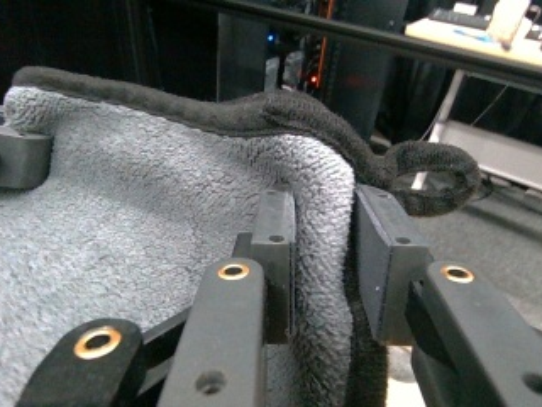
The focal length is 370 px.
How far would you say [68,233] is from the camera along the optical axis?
0.483 ft

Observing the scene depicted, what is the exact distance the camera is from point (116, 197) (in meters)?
0.145

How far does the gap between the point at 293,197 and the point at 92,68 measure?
1408 mm

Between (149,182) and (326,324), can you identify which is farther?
(149,182)

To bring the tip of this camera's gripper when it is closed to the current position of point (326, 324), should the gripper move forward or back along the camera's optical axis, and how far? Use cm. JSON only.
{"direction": "back", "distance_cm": 2.4}

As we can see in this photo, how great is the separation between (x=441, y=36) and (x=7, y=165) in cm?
100.3

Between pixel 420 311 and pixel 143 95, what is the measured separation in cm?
11.8

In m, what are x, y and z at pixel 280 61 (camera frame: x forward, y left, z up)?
(1.682, -0.045, 0.647)

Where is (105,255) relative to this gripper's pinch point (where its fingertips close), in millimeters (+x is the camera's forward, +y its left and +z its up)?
(20, 73, -12)

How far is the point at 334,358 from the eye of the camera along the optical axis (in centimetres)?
8.7

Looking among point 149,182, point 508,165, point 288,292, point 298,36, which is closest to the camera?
point 288,292

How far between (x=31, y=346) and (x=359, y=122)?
1.510 metres

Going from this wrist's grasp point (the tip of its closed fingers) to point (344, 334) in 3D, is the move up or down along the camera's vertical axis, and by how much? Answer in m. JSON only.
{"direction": "down", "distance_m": 0.025}

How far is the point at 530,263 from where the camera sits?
130.7 centimetres

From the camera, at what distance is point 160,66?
138.3cm

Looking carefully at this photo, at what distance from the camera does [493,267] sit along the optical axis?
1.286 m

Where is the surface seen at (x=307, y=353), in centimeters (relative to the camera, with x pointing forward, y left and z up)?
(8.9, -0.9, -3.6)

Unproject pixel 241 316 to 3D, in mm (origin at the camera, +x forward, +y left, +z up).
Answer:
(58, 5, -18)

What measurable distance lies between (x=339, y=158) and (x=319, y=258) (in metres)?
0.027

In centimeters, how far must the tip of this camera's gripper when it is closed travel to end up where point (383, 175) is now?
2.4

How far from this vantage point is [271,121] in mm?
105

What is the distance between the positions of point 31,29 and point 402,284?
1331mm

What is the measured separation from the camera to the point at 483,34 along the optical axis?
93.2 centimetres

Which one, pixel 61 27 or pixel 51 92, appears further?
pixel 61 27

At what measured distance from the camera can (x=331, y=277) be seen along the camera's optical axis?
9.1 centimetres

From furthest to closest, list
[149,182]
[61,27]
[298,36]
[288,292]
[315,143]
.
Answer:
[298,36], [61,27], [149,182], [315,143], [288,292]
